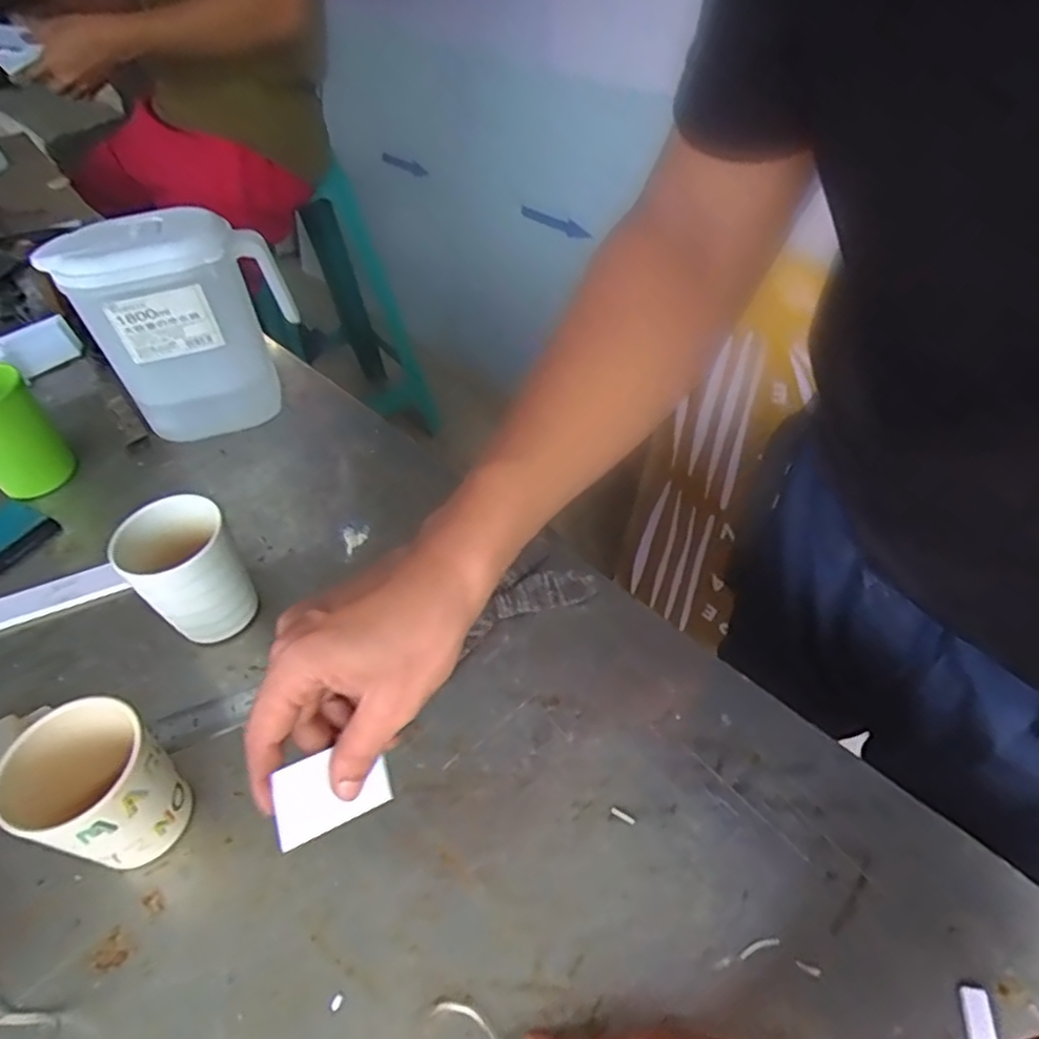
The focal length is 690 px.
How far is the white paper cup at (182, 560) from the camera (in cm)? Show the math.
Edge pixels: (149, 503), (220, 643)
Physical size: about 11.2 cm
Size in the image = sqrt((220 - 149)^2 + (643 - 503)^2) = 157 px
Distance from the camera = focal length * physical size / size in the image = 690 * 11.2 / 157 = 49.2 cm
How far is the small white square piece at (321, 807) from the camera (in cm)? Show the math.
Edge pixels: (273, 816), (385, 761)
Physical size: about 6.1 cm
Size in the image = sqrt((385 - 273)^2 + (816 - 761)^2) = 125 px
Distance from the camera = focal length * physical size / size in the image = 690 * 6.1 / 125 = 33.7 cm
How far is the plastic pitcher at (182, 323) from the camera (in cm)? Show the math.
Edge pixels: (121, 217), (268, 421)
Physical size: about 24.0 cm
Size in the image = sqrt((268 - 121)^2 + (421 - 217)^2) = 251 px
Distance from the camera = focal length * physical size / size in the image = 690 * 24.0 / 251 = 66.0 cm
